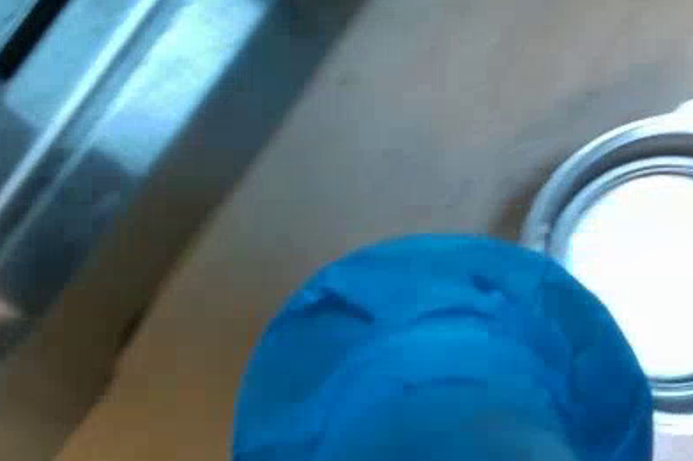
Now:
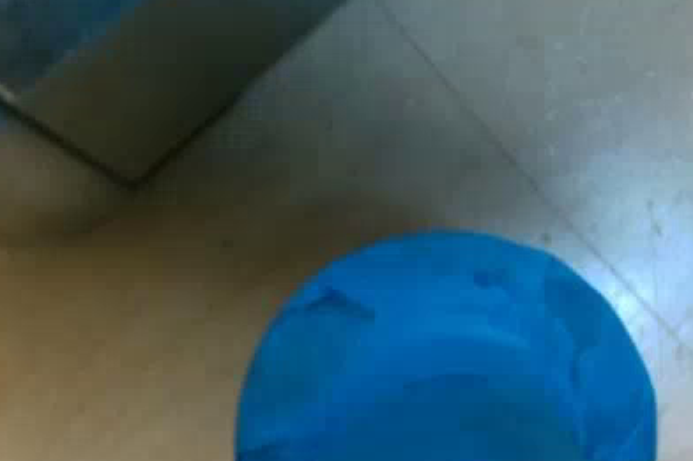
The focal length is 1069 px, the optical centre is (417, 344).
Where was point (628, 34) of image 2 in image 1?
hidden
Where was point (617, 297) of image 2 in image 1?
out of view
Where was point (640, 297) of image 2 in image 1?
out of view
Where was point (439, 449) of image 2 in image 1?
on the gripper
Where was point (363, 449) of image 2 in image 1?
on the gripper
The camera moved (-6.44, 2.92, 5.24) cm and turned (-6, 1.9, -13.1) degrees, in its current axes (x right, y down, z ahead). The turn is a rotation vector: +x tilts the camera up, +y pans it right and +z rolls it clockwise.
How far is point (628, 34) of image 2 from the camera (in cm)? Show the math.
Match in image 1: hidden, so can't triangulate
Depth by eye ≈ 18.5 cm
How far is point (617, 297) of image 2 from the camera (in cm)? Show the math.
Match in image 1: out of view, so can't triangulate
Depth by eye ≈ 18.8 cm
